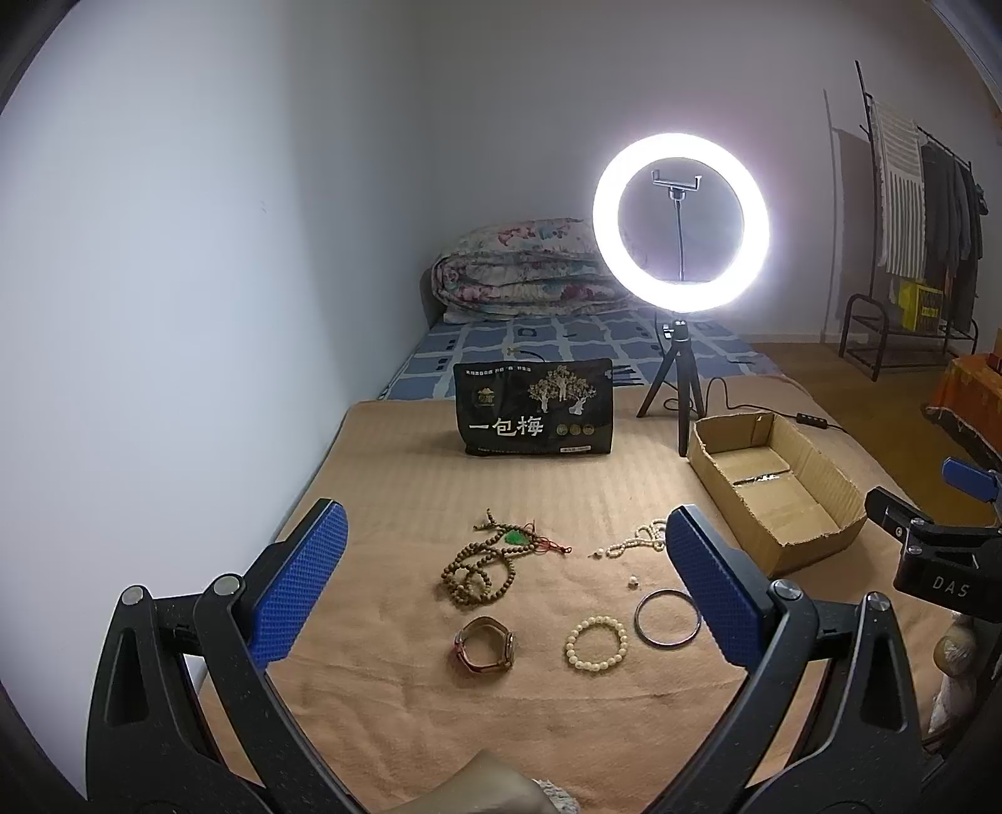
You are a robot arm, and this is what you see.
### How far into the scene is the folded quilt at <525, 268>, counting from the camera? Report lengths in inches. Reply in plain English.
Along the camera's viewing axis, the folded quilt at <525, 268> is 49.3 inches out.

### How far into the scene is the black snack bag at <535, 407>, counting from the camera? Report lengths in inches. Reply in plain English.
Along the camera's viewing axis, the black snack bag at <535, 407> is 22.6 inches out.

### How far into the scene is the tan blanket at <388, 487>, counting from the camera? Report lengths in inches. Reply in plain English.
Along the camera's viewing axis, the tan blanket at <388, 487> is 21.5 inches out.

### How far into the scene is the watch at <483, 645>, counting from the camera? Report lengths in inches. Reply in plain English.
Along the camera's viewing axis, the watch at <483, 645> is 12.4 inches out.

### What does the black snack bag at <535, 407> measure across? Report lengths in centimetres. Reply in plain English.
Measured across, the black snack bag at <535, 407> comes to 14.4 centimetres.

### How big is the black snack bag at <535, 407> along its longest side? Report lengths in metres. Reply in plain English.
Lengthwise, the black snack bag at <535, 407> comes in at around 0.237 metres.

